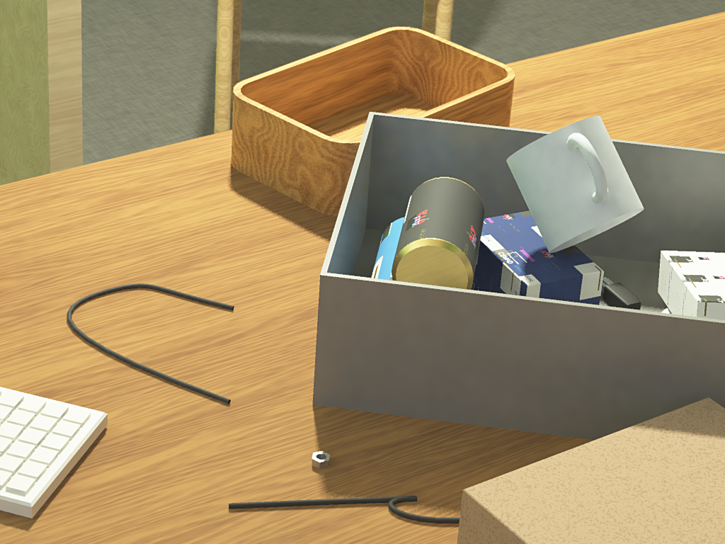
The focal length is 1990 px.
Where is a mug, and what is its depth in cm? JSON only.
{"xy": [574, 183], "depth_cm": 162.0}
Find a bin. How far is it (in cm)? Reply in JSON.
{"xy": [345, 104], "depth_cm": 205.3}
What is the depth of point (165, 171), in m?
1.923
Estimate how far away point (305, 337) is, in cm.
167.5
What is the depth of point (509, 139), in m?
1.777
